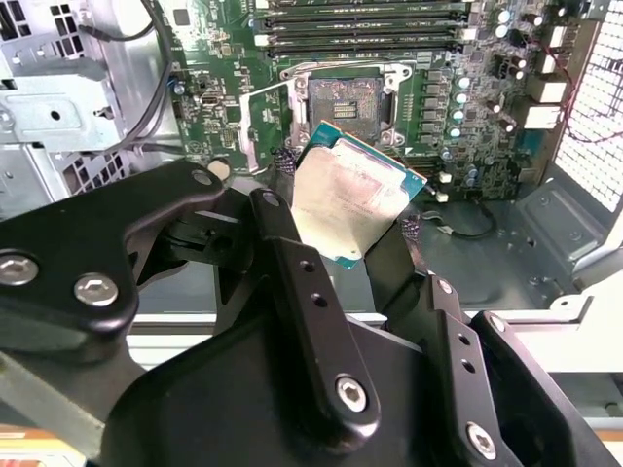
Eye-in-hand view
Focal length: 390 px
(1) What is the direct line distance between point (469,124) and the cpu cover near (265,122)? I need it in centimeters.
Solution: ~17.2 cm
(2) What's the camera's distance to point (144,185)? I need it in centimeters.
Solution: Roughly 9.0 cm from the viewpoint.
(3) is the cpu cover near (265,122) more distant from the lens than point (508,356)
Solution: Yes.
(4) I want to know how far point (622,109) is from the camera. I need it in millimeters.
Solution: Depth: 231 mm.
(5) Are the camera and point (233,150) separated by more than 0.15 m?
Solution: Yes.
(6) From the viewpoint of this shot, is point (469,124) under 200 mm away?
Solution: No.
